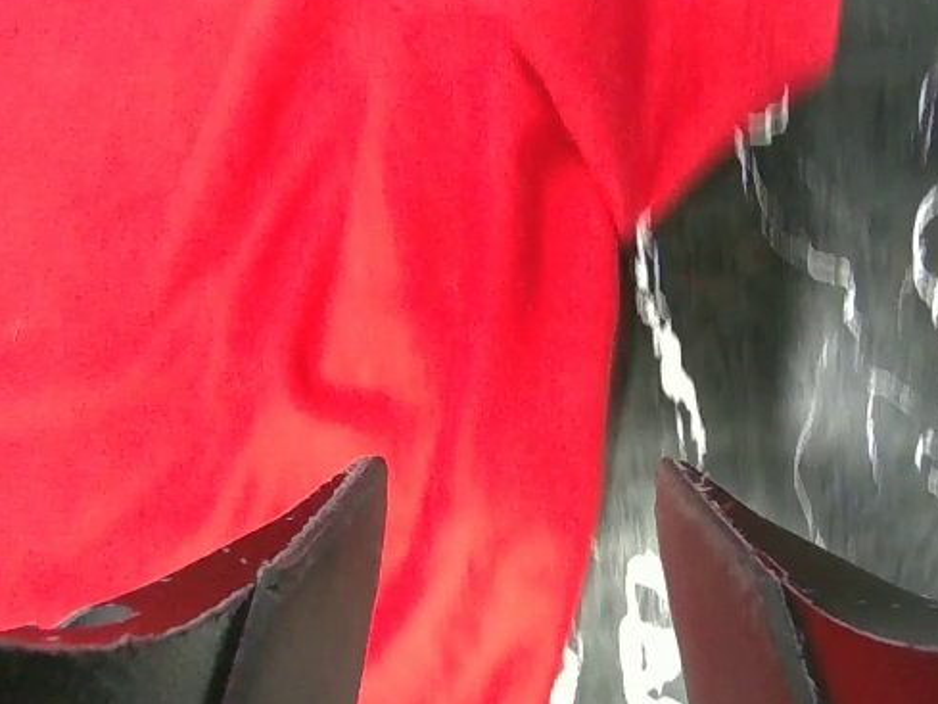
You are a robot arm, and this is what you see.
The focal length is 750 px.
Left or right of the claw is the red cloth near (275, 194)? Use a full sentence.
The red cloth near (275, 194) lies to the gripper's left.
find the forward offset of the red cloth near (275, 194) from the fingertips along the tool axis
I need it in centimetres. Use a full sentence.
In the gripper's forward direction, the gap from the tips to the red cloth near (275, 194) measures 12.9 centimetres.
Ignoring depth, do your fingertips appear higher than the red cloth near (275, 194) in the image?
No.
